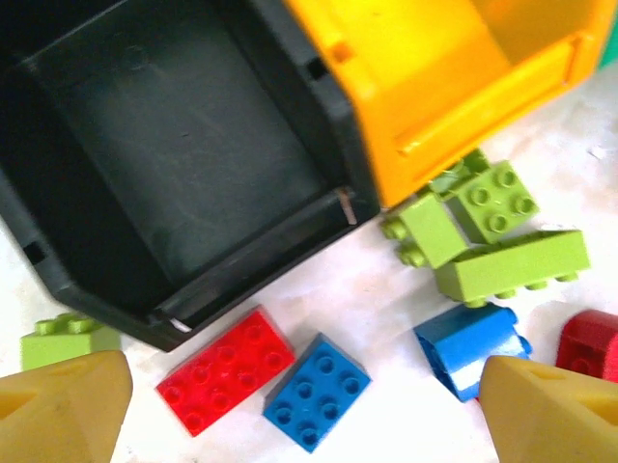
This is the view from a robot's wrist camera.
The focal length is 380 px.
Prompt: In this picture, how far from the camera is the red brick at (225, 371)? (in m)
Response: 0.185 m

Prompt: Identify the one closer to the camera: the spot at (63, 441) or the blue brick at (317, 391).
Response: the spot at (63, 441)

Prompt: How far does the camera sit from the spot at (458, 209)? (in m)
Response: 0.195 m

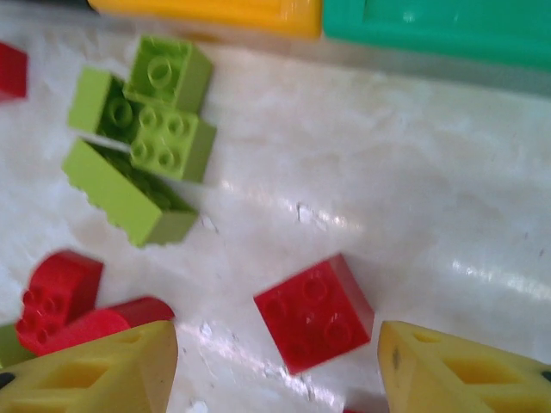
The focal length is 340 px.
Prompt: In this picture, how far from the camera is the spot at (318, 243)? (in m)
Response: 0.157 m

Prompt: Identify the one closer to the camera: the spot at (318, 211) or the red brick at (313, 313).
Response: the red brick at (313, 313)

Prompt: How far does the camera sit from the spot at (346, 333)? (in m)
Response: 0.113 m

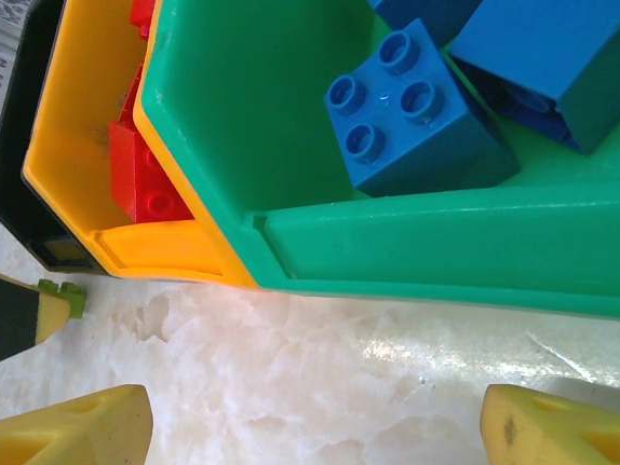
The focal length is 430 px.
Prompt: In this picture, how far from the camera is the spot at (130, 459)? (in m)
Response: 0.083 m

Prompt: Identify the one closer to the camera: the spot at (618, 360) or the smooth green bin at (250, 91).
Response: the spot at (618, 360)

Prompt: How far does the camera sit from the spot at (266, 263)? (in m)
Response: 0.115 m

